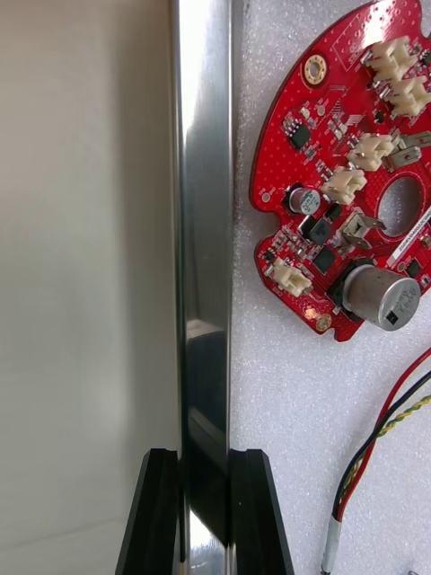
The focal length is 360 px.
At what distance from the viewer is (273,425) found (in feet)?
0.475

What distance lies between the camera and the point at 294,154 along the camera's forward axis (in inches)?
4.46

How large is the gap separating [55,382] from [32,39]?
97 millimetres

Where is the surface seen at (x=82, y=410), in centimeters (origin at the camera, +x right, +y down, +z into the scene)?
(-4.1, 4.0, 11.6)

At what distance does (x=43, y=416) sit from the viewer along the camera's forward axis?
0.377 feet

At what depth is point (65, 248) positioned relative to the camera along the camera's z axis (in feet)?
0.334

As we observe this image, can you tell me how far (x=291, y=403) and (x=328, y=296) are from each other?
47 mm

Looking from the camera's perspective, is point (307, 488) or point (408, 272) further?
point (307, 488)

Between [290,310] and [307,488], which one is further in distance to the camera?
[307,488]

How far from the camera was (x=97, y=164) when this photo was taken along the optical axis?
0.101 metres

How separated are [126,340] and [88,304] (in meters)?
0.018

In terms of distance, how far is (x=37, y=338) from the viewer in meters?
0.108

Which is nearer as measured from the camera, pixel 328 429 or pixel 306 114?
pixel 306 114

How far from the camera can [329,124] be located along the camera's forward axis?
0.374 ft

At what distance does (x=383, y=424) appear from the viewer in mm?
161

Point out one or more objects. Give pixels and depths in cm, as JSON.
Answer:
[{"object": "round red circuit board", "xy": [310, 117], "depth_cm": 11.2}]

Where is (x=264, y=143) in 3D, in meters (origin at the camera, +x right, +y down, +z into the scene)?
(0.018, -0.045, 0.110)

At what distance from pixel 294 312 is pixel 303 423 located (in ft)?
0.166
